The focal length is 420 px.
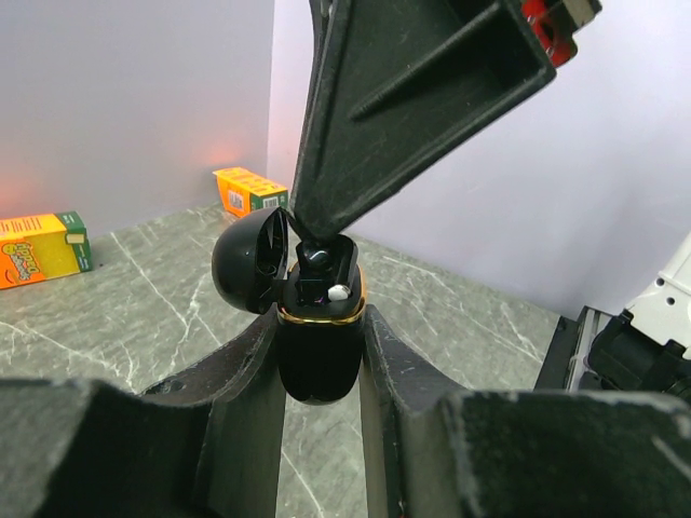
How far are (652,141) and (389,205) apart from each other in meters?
0.43

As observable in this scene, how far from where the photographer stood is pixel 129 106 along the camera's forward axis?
0.68 meters

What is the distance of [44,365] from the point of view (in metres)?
0.46

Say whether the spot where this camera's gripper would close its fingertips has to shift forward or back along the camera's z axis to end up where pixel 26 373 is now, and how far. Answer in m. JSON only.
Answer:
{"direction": "forward", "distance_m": 0.297}

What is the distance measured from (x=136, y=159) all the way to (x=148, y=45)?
7.26 inches

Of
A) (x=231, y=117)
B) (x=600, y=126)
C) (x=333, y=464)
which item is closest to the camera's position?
(x=333, y=464)

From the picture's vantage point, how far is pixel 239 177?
2.837 ft

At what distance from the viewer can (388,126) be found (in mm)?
110

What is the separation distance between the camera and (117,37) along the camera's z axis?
0.62m

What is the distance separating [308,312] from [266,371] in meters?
0.02

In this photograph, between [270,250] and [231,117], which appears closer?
[270,250]

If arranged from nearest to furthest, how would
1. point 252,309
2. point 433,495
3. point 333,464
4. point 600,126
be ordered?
point 433,495 → point 252,309 → point 333,464 → point 600,126

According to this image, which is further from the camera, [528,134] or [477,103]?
[528,134]

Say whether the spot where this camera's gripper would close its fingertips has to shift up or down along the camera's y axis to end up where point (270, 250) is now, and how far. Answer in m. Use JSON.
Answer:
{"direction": "up", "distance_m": 0.020}

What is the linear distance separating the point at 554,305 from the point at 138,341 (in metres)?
0.65

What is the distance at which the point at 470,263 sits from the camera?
787 millimetres

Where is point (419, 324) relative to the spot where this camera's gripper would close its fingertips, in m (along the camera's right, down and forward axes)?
(0.115, 0.073, 0.464)

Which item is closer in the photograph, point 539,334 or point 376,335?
point 376,335

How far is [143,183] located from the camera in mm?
760

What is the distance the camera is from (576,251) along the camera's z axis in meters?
0.68

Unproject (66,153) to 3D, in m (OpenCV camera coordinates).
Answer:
(-0.421, -0.164, 0.634)

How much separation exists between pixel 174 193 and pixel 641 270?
0.82 metres

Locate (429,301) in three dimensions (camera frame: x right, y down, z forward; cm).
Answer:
(13.4, 6.3, 67.0)

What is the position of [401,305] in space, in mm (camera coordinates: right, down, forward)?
(87, 68, 648)

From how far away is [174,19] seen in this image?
0.68 m

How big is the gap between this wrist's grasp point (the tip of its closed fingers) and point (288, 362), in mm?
38

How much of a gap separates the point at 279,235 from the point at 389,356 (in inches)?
1.85
